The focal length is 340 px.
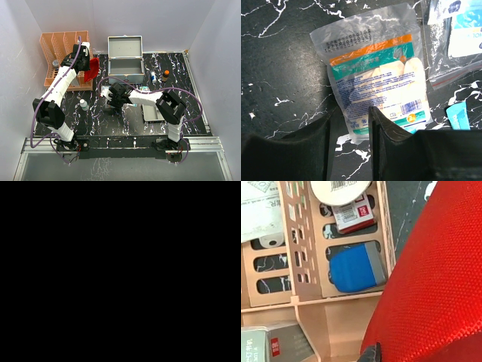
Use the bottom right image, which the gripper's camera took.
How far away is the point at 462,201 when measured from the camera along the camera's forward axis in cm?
13.1

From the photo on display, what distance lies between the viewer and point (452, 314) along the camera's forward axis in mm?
107

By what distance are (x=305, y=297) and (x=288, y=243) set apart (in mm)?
50

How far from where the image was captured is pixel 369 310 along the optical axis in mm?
359

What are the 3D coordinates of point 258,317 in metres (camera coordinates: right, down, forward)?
(-0.106, 0.048, 0.358)

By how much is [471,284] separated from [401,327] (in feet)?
0.101

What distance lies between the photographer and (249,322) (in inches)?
13.93

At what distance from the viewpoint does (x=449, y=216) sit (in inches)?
5.21

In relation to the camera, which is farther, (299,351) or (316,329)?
(316,329)

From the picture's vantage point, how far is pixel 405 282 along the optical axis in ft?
0.455

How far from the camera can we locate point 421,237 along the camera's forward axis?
144mm

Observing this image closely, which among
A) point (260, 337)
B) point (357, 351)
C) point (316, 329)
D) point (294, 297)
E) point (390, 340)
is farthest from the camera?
point (357, 351)

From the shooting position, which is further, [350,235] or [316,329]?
[350,235]

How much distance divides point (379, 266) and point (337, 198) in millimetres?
75

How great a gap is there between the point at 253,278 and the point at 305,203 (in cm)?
9.9

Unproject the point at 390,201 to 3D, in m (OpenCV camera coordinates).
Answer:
(0.031, -0.073, 0.367)

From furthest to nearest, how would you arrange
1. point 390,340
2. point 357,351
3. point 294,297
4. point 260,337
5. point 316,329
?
point 357,351
point 316,329
point 294,297
point 260,337
point 390,340

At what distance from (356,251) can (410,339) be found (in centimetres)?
23.1

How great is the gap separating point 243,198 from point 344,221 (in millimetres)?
101

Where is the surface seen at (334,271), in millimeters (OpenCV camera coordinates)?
(-26, 0, 347)

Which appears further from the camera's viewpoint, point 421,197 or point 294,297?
point 421,197

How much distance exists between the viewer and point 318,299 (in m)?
0.347

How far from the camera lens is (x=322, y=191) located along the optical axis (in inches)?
13.32
